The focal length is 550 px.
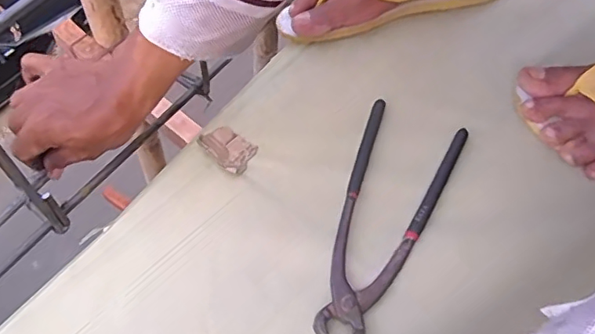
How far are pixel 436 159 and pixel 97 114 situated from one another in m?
0.28

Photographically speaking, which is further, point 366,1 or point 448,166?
point 366,1

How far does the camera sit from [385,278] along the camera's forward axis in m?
0.42

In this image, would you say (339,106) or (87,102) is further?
(339,106)

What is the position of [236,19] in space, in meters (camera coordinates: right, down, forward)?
(-0.044, -0.107, 0.393)

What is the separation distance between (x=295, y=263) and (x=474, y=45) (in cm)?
28.5

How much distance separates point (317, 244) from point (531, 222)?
0.558 feet

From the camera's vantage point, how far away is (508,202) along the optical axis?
0.46 meters

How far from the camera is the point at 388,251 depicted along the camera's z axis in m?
0.43

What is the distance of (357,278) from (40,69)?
12.39 inches

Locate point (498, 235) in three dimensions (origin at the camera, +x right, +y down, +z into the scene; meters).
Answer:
(0.156, 0.053, 0.443)

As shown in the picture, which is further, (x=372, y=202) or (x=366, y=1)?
(x=366, y=1)

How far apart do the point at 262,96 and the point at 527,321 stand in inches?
11.19

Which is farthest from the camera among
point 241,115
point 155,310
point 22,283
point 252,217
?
point 22,283

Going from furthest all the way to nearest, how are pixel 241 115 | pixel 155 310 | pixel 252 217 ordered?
pixel 241 115 > pixel 252 217 > pixel 155 310

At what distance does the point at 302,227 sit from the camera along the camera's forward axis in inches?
17.80

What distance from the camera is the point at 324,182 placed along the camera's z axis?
1.566 feet

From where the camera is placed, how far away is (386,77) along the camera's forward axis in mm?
530

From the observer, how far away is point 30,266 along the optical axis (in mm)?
982

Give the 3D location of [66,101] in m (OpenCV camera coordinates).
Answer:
(-0.181, -0.051, 0.422)

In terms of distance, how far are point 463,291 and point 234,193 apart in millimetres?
193

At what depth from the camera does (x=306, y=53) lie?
55.0cm

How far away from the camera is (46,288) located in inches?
16.58
